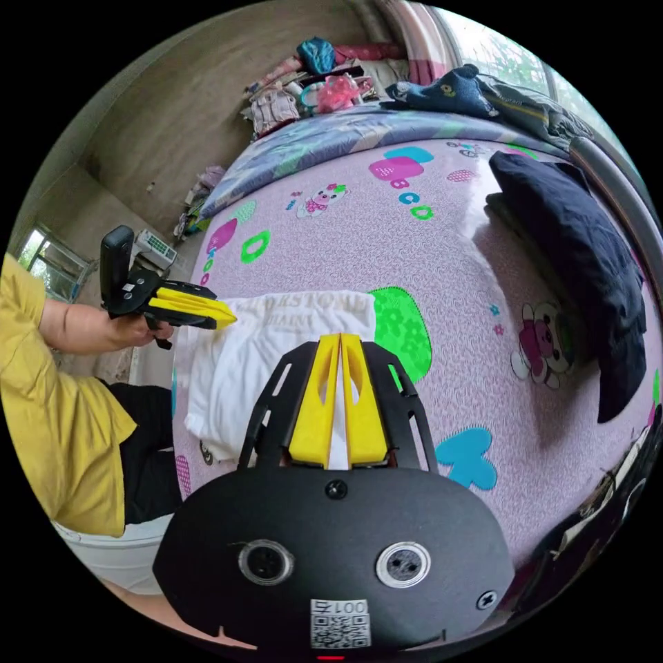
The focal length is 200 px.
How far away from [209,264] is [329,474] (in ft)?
2.012

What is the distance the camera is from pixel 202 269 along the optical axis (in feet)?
1.568

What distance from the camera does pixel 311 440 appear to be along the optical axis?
0.210 ft

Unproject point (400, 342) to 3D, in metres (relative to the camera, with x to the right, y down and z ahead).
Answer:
(0.086, 0.004, 0.245)

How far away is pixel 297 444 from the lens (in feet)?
0.205

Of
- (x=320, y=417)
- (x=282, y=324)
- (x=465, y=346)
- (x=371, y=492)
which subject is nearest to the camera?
(x=371, y=492)

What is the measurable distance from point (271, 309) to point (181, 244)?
3.897m

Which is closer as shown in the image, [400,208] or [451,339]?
[451,339]

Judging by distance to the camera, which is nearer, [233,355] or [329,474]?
[329,474]

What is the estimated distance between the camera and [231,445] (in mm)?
247

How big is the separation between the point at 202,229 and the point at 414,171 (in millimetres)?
3507

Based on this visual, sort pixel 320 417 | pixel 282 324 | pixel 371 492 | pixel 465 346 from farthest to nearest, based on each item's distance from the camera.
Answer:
1. pixel 282 324
2. pixel 465 346
3. pixel 320 417
4. pixel 371 492

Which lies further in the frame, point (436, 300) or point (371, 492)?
point (436, 300)

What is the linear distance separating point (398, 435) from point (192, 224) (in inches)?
148.54

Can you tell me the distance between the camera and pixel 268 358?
282 mm

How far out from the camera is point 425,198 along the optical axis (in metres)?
0.308

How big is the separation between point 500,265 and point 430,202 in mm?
186

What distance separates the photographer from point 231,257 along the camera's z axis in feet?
1.448

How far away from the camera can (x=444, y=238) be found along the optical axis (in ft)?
0.881

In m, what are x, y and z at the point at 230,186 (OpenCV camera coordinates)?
(-0.399, -0.583, 0.549)

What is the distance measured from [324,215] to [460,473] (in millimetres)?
511

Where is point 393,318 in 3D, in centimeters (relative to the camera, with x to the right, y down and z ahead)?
(8.0, -2.8, 25.7)

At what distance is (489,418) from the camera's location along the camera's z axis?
0.179m
